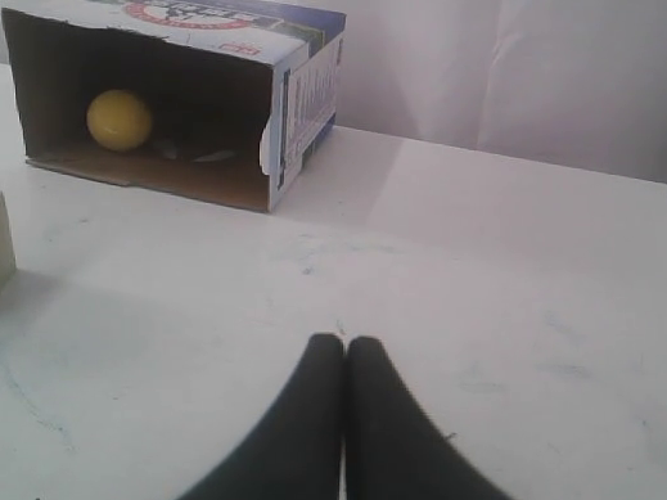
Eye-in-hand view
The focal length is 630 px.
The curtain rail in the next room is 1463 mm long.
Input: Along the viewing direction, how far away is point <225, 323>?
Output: 42.6 cm
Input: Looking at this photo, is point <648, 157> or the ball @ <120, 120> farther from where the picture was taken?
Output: point <648, 157>
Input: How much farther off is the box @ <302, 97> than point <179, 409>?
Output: 21.3 cm
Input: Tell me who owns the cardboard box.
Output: I can't tell from the photo who owns the box.
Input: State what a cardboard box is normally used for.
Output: It is normally used for packing, storing or carrying things.
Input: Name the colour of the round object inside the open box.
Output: Yellow
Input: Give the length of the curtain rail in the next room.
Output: The curtain rail in the next room is 1463 mm long.
